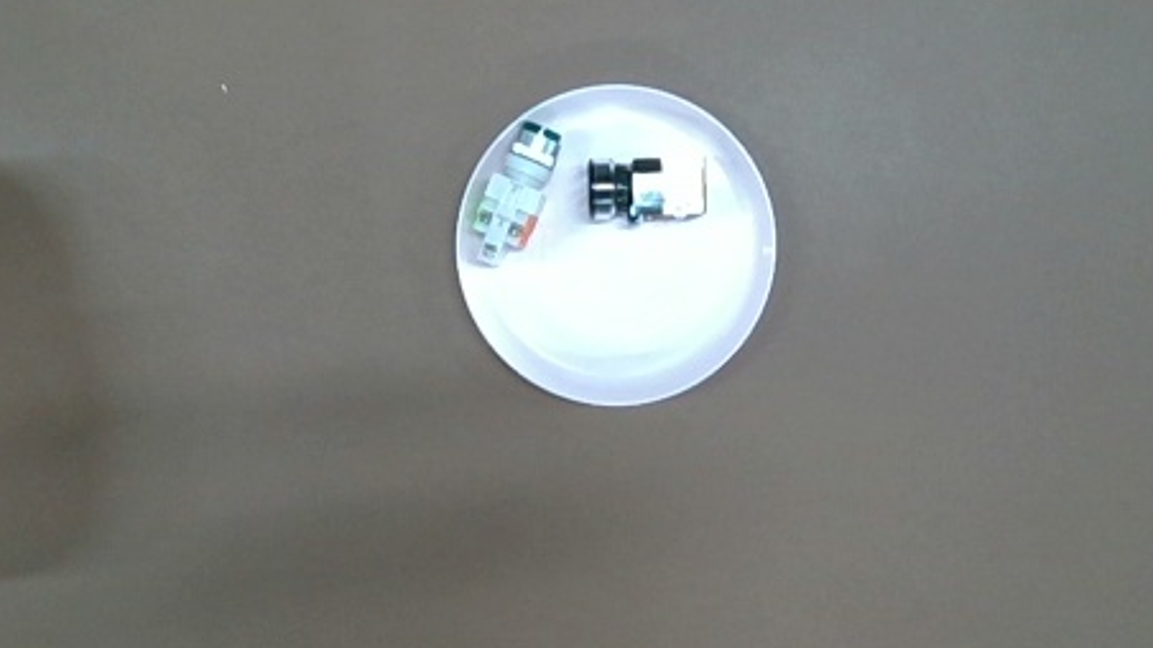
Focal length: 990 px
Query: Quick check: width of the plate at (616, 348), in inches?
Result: roughly 7.3 in
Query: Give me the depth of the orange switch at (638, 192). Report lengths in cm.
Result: About 57.4 cm from the camera.
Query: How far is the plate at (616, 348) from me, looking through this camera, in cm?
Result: Its depth is about 58.9 cm.
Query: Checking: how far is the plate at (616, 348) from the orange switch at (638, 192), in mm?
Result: roughly 93 mm
